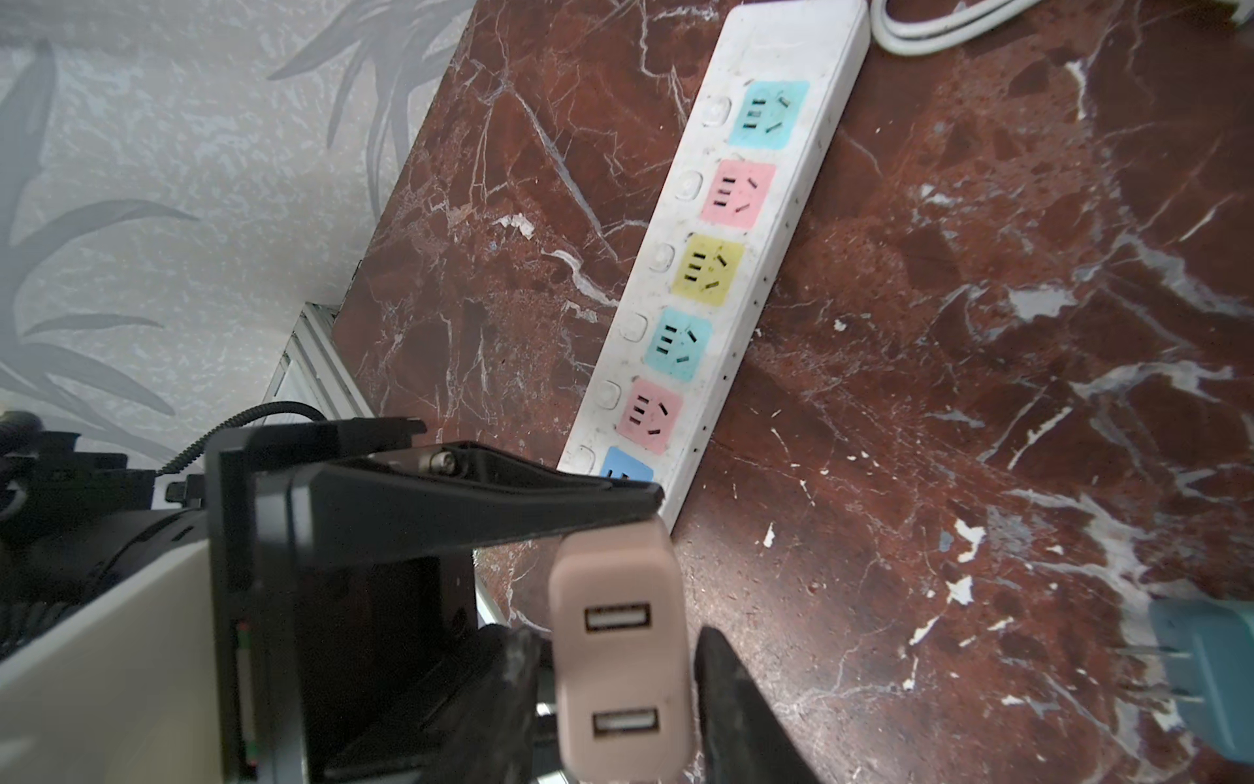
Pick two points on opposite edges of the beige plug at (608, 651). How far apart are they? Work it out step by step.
Physical span ≈ 2.5 cm
Edge pixels: (553, 655), (687, 646)
Span in the image = √((687 − 553)² + (655 − 646)²) = 134 px
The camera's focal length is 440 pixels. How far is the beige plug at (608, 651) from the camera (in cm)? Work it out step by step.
Depth = focal length × physical span ÷ span in the image = 440 × 2.5 ÷ 134 = 8.2 cm
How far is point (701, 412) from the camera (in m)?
0.24
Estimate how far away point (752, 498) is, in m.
0.25
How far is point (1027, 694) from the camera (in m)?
0.18
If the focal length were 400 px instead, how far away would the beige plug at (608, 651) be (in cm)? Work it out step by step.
Depth = focal length × physical span ÷ span in the image = 400 × 2.5 ÷ 134 = 7.5 cm
